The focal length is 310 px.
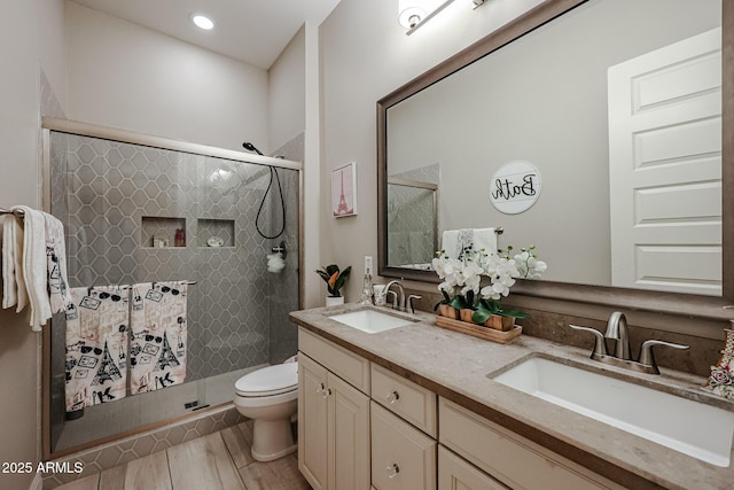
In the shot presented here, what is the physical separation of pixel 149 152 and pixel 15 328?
3.84 ft

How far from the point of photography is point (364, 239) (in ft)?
6.47

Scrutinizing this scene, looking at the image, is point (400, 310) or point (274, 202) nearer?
point (400, 310)

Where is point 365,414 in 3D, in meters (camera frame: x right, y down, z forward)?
(-0.01, 0.59, 1.08)

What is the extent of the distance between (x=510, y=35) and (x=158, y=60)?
2812 millimetres

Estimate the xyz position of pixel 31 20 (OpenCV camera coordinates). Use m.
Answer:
(-1.60, -1.07, 1.48)

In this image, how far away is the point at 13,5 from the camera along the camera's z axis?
1258mm

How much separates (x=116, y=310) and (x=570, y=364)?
2176 mm

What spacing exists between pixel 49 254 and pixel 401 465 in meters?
1.63

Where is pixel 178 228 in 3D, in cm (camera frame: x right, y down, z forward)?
(-138, -12, 227)

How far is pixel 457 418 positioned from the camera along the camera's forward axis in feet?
2.55

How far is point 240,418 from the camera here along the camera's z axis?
7.00ft

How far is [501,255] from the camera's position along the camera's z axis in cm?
123

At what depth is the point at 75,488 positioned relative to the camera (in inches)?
61.7

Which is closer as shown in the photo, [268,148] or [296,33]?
[296,33]

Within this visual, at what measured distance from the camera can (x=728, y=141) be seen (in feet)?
2.51

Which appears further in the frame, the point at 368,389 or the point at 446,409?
the point at 368,389

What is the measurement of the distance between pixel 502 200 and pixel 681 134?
0.52 meters

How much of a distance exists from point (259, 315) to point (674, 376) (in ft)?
8.10

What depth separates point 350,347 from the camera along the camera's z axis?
1.12 m

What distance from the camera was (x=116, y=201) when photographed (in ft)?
6.62

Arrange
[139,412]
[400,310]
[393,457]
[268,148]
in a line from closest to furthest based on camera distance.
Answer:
[393,457]
[400,310]
[139,412]
[268,148]

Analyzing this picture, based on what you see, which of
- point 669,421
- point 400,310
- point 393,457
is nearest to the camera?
point 669,421
